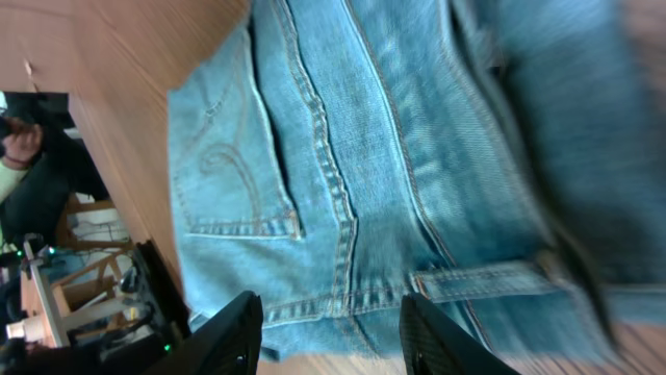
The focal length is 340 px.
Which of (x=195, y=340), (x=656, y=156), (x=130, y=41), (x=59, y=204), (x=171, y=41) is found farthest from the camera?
(x=59, y=204)

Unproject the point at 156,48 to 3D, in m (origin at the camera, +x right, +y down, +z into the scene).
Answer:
(-0.195, -0.155, 0.378)

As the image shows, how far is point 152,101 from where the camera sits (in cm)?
40.2

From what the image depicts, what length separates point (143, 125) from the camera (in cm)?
43.0

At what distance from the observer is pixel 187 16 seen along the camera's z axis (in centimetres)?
32.7

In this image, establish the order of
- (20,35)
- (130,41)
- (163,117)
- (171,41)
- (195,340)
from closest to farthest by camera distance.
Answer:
(195,340) → (171,41) → (163,117) → (130,41) → (20,35)

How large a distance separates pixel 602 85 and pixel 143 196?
49.4cm

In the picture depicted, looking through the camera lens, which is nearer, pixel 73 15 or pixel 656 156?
pixel 656 156

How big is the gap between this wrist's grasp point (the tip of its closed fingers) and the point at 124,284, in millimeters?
469

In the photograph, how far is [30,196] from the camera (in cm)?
146.9

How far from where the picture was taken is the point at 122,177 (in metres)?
0.509

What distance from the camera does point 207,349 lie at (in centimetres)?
6.1

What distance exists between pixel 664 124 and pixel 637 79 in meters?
0.019

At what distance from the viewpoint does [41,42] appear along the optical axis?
571 mm

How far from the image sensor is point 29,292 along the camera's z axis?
1.509 m

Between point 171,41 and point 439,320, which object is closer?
point 439,320

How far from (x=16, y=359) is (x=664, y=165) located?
1.506 feet

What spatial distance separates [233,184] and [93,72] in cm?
44.2

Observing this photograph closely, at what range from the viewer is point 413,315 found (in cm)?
8.3

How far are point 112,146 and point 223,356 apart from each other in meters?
0.554

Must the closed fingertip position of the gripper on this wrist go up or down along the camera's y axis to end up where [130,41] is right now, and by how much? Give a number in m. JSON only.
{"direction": "up", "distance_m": 0.218}

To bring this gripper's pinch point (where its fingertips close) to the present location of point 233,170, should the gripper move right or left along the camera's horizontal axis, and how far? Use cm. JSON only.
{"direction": "left", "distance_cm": 7.5}

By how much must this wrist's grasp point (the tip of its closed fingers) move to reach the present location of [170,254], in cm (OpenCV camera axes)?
(-20.3, 5.2, 33.2)

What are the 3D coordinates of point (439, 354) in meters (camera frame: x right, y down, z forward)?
(0.021, 0.033, 0.065)

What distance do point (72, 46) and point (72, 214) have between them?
1421 millimetres

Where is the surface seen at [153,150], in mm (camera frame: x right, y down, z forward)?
(-220, -44, 419)
